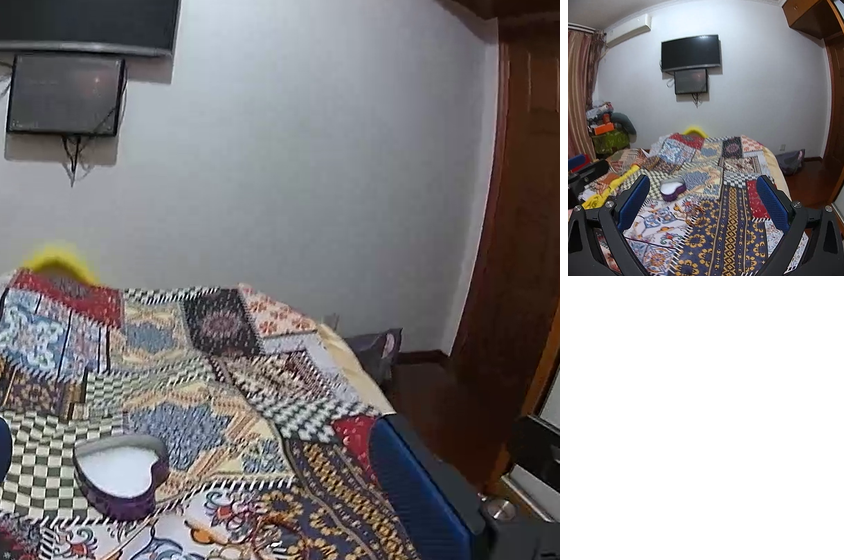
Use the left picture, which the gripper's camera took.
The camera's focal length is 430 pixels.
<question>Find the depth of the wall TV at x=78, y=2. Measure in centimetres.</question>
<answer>~113.0 centimetres.</answer>
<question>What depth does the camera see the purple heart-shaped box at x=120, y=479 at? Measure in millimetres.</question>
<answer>~365 millimetres.</answer>
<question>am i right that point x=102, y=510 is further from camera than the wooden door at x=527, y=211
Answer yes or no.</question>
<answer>No.</answer>
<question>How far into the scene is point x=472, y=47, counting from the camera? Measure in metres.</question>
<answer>~1.965 metres.</answer>
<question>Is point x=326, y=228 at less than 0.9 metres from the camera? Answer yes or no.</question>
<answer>No.</answer>
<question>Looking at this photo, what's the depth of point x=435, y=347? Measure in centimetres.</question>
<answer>~243.3 centimetres.</answer>
